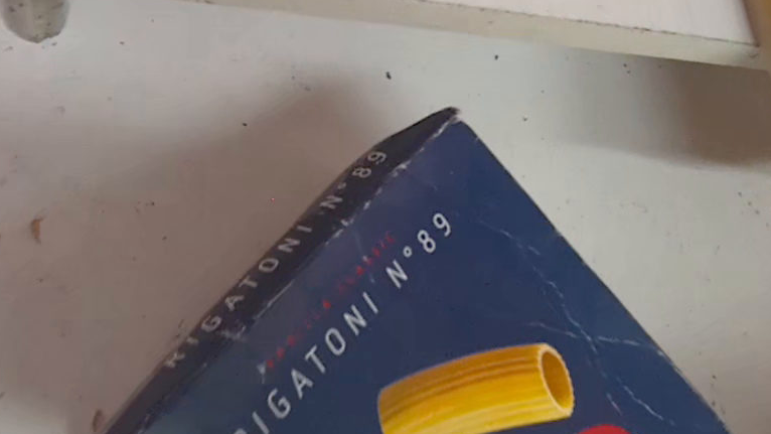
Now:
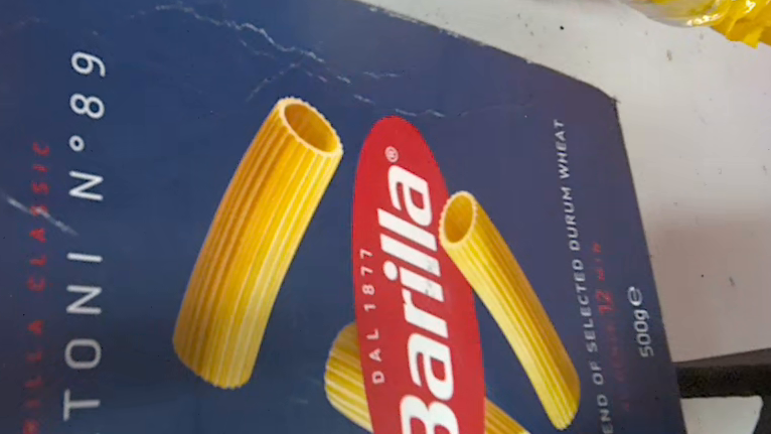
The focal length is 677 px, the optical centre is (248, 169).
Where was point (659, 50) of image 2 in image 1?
out of view
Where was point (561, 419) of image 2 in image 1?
out of view
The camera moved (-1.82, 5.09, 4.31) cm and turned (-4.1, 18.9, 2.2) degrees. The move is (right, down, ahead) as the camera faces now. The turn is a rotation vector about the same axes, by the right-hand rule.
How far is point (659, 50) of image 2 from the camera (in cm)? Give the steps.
In image 1: out of view, so can't triangulate
Depth by eye ≈ 42.7 cm
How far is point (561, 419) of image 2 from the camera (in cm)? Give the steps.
In image 1: out of view, so can't triangulate
Depth by eye ≈ 16.8 cm
